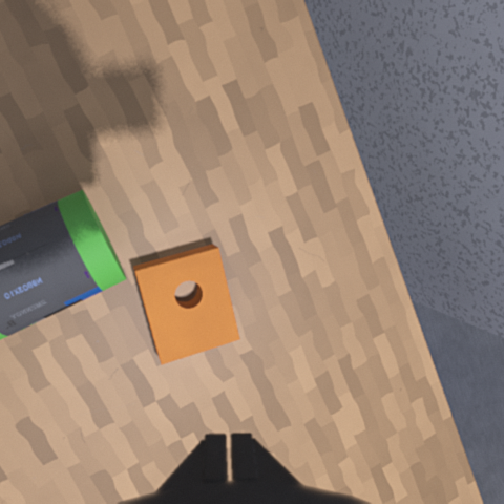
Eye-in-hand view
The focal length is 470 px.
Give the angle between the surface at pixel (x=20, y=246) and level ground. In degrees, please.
34
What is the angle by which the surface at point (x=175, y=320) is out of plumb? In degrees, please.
90
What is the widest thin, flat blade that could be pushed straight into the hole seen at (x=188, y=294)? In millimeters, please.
19
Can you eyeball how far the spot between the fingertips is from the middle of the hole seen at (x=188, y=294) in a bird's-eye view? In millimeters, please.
23
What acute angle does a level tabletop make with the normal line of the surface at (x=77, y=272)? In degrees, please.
73
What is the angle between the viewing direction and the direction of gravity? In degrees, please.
21
